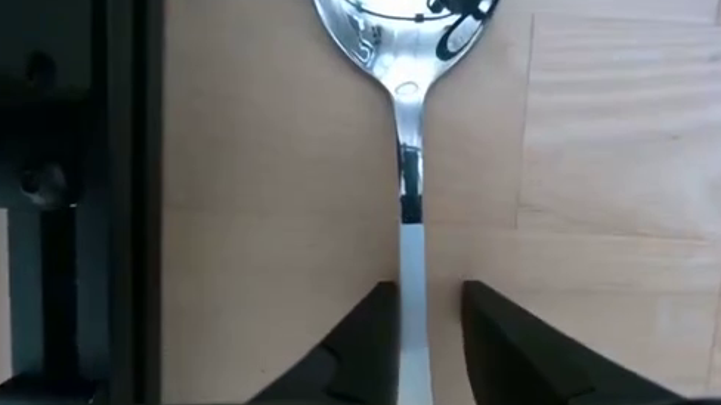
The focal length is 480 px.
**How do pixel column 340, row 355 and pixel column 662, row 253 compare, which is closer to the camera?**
Pixel column 340, row 355

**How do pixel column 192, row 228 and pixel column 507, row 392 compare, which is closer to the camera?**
Pixel column 507, row 392

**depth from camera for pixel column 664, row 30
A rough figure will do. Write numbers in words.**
Nine centimetres

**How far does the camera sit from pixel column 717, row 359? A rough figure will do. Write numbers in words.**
Ten centimetres

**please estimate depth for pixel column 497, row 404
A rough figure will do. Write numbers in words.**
Eight centimetres

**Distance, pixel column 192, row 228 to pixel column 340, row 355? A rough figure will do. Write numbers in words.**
Five centimetres

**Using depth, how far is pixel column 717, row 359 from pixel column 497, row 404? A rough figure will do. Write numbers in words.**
Six centimetres

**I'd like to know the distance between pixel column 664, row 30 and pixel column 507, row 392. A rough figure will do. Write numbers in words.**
Eight centimetres

